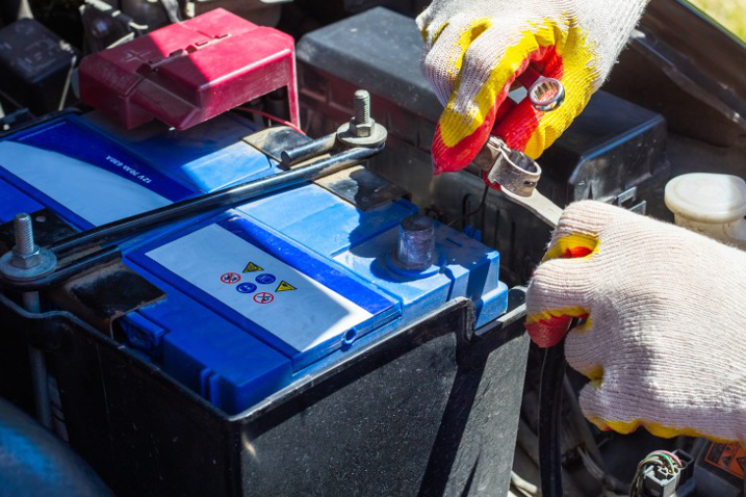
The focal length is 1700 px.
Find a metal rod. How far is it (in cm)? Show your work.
Position in the image: (215, 199)
Edges: (53, 249), (384, 146)
Size in pixels = √((384 - 53)² + (249 - 146)²) = 347 px
Physical size ≈ 17.1 cm
Distance = focal length · physical size / size in pixels = 1700 · 17.1 / 347 = 83.8 cm
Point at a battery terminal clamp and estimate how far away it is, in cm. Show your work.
Position in the image: (516, 179)
Edges: (484, 146), (558, 223)
Size in pixels = √((558 - 484)² + (223 - 146)²) = 107 px
Physical size ≈ 5.4 cm
Distance = focal length · physical size / size in pixels = 1700 · 5.4 / 107 = 85.8 cm
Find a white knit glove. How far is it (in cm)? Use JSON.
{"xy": [701, 339], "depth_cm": 79.0}
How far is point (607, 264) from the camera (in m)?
0.81
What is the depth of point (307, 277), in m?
0.81
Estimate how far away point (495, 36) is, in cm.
85.7
